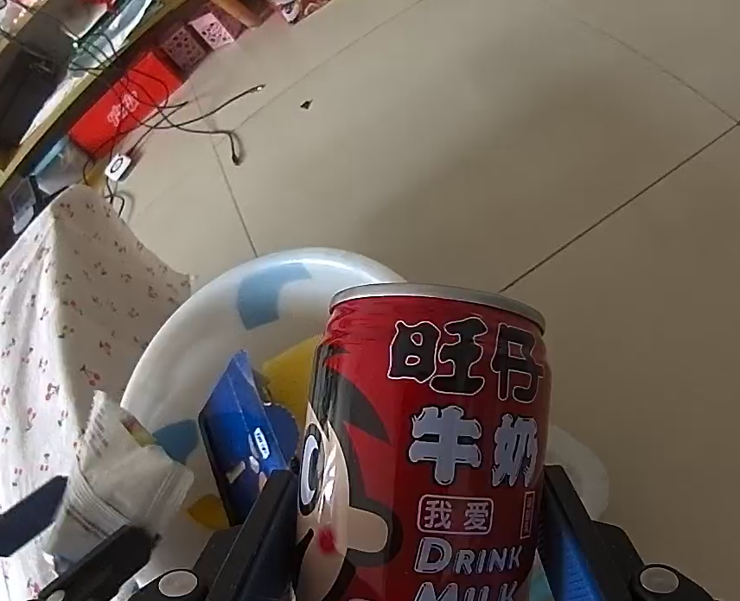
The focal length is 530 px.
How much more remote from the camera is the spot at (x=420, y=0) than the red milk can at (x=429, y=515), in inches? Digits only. 30.8
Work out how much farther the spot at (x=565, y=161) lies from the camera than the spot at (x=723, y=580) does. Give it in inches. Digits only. 9.9
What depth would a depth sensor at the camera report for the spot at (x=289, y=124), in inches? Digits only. 33.4
